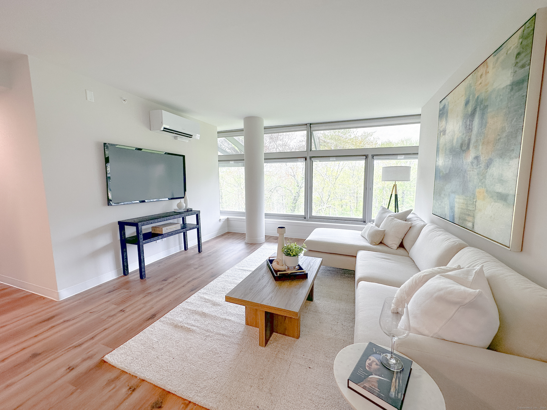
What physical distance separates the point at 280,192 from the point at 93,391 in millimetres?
4447

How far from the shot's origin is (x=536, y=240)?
1322 millimetres

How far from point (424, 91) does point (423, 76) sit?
0.51 metres

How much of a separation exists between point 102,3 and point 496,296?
9.92 ft

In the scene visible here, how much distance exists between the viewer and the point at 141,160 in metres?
3.29

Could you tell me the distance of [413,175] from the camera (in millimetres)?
4191

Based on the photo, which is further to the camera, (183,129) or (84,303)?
(183,129)

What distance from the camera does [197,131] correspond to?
4094 mm

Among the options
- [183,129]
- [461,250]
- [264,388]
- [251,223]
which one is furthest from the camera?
[251,223]

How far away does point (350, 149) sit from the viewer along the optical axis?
4.65m

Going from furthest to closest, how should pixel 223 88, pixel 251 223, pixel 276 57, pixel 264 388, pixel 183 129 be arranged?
pixel 251 223 → pixel 183 129 → pixel 223 88 → pixel 276 57 → pixel 264 388

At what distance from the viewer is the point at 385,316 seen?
37.4 inches

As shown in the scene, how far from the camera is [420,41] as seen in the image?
2.00m

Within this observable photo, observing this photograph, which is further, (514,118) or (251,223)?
(251,223)

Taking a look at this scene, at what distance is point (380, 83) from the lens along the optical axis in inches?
112

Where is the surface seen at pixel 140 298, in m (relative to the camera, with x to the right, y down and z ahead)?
(-1.51, 1.06, 2.51)

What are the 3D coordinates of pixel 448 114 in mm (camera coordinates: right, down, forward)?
(1943, -999, 2457)

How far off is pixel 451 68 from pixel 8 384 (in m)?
4.68

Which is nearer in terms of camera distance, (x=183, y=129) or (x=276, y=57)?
(x=276, y=57)

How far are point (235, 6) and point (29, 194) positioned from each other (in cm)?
283

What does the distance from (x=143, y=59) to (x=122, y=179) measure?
1.57m

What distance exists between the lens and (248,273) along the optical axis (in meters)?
3.15

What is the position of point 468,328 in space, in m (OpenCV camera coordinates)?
(0.91, 0.58, 1.04)
